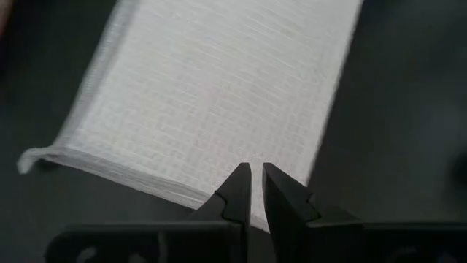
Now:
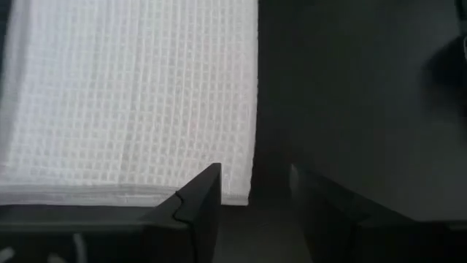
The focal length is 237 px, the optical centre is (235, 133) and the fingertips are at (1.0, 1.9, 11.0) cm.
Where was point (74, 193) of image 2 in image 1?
[131, 176]
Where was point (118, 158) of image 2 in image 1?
[180, 158]
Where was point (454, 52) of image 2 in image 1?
out of view
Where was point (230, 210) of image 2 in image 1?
[257, 231]
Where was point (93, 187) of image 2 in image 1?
[151, 177]
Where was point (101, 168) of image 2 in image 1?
[163, 162]
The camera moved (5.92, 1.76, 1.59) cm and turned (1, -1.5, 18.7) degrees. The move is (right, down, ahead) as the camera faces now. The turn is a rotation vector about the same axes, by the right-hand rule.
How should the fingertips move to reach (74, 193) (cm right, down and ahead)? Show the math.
Same point in image 1: (131, 176)
Lens distortion: small
With the camera's turn undone = (131, 176) rotated by (-1, 1.5, -18.7) degrees = (158, 210)
Shift in x = 158 − 74 = 84 px
Pixels from centre = 158 − 235 = -77 px
Depth = (focal length × move right − pixels from centre × move ahead) / shift = (237 × 5.92 − (-77) × 1.59) / 84 = (1403.04 − (-122.43)) / 84 = 1525.47 / 84 = 18.2 cm
Right of the camera ≈ -12.6 cm
Down from the camera ≈ 4.7 cm
Offset = (right, down, depth) − fingertips = (-12.6, 4.7, 18.2) − (1.0, 1.9, 11.0) = (-13.6, 2.8, 7.2) cm
Between the fingers? no
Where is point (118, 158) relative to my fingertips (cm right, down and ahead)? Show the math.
Same point in image 1: (180, 158)
Lens distortion: small
With the camera's turn undone = (180, 158) rotated by (-1, 1.5, -18.7) degrees = (198, 177)
Shift in x = 198 − 118 = 80 px
Pixels from centre = 198 − 235 = -37 px
Depth = (focal length × move right − pixels from centre × move ahead) / shift = (237 × 5.92 − (-37) × 1.59) / 80 = (1403.04 − (-58.83)) / 80 = 1461.87 / 80 = 18.3 cm
Right of the camera = (x − centre x) × depth / focal length = (118 − 235) × 18.3 / 237 = -9.0 cm
Down from the camera = (y − centre y) × depth / focal length = (158 − 133) × 18.3 / 237 = 1.9 cm
Offset = (right, down, depth) − fingertips = (-9.0, 1.9, 18.3) − (1.0, 1.9, 11.0) = (-10.0, 0.0, 7.3) cm
Between the fingers? no
